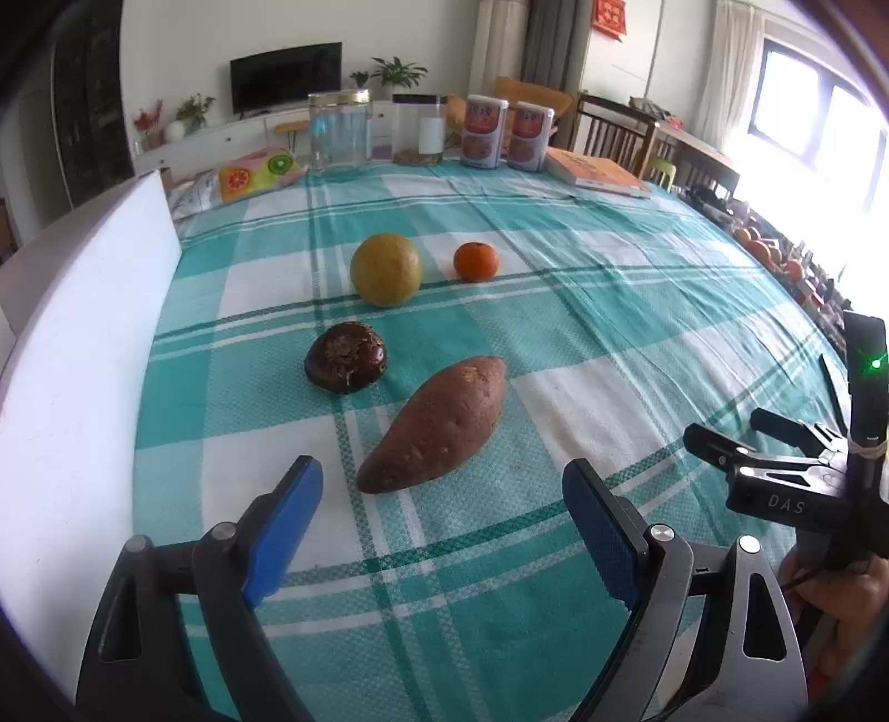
I'd like to know the width of the dark brown round fruit at (347, 357). Use metres. A rough figure will do.
Answer:
0.04 metres
Looking at the picture, what's the actual width of the sweet potato at (452, 415) (metres)? A rough figure will do.
Answer:
0.04 metres
For a two-finger grasp, how wide is the yellow-green round fruit at (387, 266) (metres)? A rough figure will do.
Answer:
0.05 metres
How about the small orange at (477, 261), does it exceed 0.05 metres across? (Y/N)
Answer:
N
depth check: the sweet potato at (452, 415) vs the small orange at (477, 261), which is farther
Answer:
the small orange
